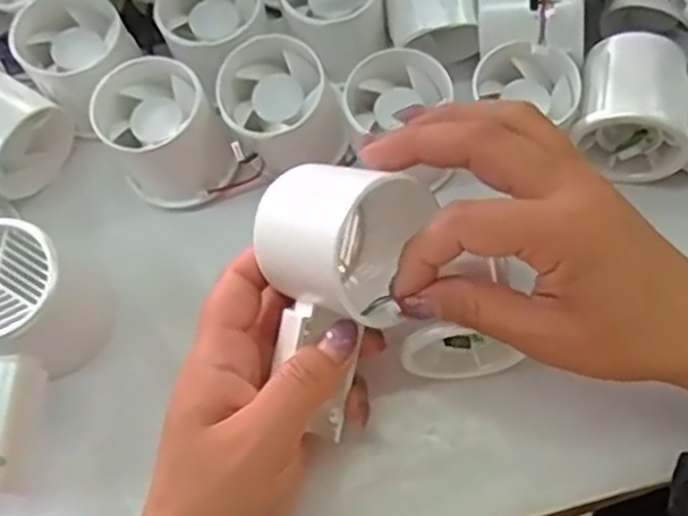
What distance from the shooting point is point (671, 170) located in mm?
368

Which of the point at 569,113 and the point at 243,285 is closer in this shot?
the point at 243,285

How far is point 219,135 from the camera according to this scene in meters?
0.387

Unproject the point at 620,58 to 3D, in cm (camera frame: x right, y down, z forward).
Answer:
(13.1, -9.4, 35.8)

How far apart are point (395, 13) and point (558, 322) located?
199 millimetres

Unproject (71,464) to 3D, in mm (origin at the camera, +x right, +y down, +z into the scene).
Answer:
(-120, 93, 362)

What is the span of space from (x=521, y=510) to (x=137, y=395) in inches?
7.35

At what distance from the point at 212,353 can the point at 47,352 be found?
10.3 cm

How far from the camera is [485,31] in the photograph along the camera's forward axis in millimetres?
380

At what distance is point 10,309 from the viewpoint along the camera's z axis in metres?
0.343

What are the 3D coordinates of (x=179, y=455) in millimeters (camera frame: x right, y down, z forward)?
(-59, 72, 289)

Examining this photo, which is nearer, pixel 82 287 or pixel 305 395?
pixel 305 395

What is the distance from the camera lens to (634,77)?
35.5cm

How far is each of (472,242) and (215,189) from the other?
170 millimetres

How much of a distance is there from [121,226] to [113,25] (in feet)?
0.322

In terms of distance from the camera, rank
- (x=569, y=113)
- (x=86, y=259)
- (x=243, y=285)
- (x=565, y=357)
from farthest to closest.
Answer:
(x=86, y=259)
(x=569, y=113)
(x=243, y=285)
(x=565, y=357)

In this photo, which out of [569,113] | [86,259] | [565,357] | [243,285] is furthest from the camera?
[86,259]

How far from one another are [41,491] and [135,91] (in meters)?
0.188

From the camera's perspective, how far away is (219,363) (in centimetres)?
30.4

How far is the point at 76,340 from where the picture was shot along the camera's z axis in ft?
1.241

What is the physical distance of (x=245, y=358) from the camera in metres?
0.312

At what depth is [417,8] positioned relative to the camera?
0.387 m

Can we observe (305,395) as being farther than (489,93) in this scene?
No
